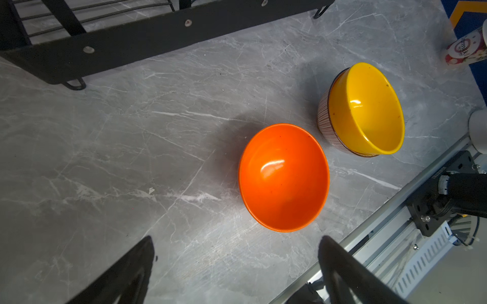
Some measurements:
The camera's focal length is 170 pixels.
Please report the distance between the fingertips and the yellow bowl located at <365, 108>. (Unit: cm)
26.5 centimetres
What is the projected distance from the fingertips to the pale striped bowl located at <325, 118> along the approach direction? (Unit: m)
0.148 metres
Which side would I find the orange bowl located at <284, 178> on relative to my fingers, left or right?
Right
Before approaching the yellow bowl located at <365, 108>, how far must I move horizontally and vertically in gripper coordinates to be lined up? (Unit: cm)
Right 18.7 centimetres and up 2.5 centimetres
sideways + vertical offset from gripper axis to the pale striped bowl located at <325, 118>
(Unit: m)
Right 0.111 metres and up 0.023 metres
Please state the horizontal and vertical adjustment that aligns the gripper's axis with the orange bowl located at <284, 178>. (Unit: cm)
Right 6.2 centimetres and down 4.9 centimetres
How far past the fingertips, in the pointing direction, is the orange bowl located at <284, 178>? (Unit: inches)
5.0 inches
